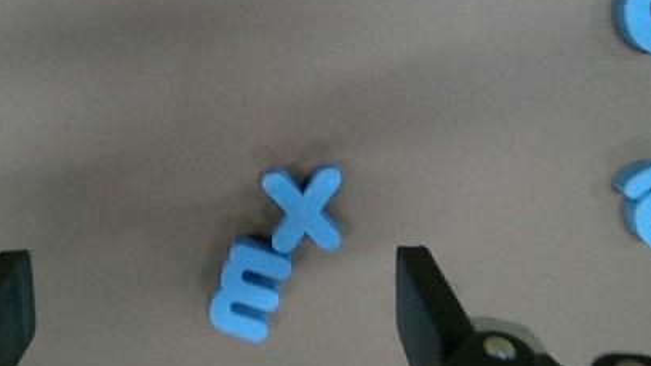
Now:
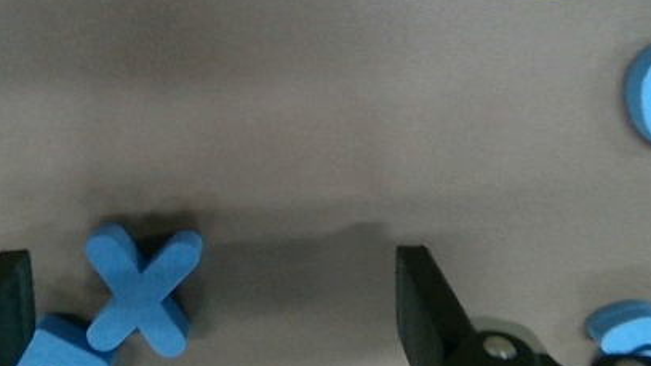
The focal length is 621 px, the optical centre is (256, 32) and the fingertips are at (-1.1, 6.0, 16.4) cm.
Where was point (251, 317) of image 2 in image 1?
[381, 213]
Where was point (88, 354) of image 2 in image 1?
[275, 256]
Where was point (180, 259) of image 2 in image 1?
[328, 180]
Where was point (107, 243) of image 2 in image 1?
[276, 180]
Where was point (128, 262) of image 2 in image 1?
[293, 190]
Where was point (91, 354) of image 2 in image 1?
[277, 255]
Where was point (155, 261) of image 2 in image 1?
[311, 184]
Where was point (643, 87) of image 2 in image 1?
[625, 11]
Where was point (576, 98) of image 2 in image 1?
[581, 26]
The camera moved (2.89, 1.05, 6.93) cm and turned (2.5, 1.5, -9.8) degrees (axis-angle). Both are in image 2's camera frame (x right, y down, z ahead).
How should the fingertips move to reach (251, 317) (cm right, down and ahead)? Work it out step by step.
In image 1: (381, 213)
Lens distortion: small
With the camera's turn undone = (381, 213) rotated by (-2.5, -1.5, 9.8) degrees = (331, 259)
Shift in x = 331 - 251 = 80 px
Pixels from centre = 331 - 256 = 75 px
Depth = (focal length * move right - pixels from centre * move ahead) / shift = (621 * 2.89 - 75 * 6.93) / 80 = (1794.69 - 519.75) / 80 = 1274.94 / 80 = 15.9 cm
Right of the camera = (x - centre x) * depth / focal length = (251 - 256) * 15.9 / 621 = -0.1 cm
Down from the camera = (y - centre y) * depth / focal length = (317 - 32) * 15.9 / 621 = 7.3 cm
Offset = (right, down, depth) - fingertips = (-0.1, 7.3, 15.9) - (-1.1, 6.0, 16.4) = (1.0, 1.3, -0.5) cm
Is that point where the fingertips would close? maybe
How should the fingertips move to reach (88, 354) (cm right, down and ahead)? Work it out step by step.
In image 1: (275, 256)
Lens distortion: small
With the camera's turn undone = (275, 256) rotated by (-2.5, -1.5, 9.8) degrees = (218, 286)
Shift in x = 218 - 88 = 130 px
Pixels from centre = 218 - 256 = -38 px
Depth = (focal length * move right - pixels from centre * move ahead) / shift = (621 * 2.89 - (-38) * 6.93) / 130 = (1794.69 - (-263.34)) / 130 = 2058.03 / 130 = 15.8 cm
Right of the camera = (x - centre x) * depth / focal length = (88 - 256) * 15.8 / 621 = -4.3 cm
Down from the camera = (y - centre y) * depth / focal length = (354 - 32) * 15.8 / 621 = 8.2 cm
Offset = (right, down, depth) - fingertips = (-4.3, 8.2, 15.8) - (-1.1, 6.0, 16.4) = (-3.2, 2.2, -0.6) cm
Is that point where the fingertips would close? no
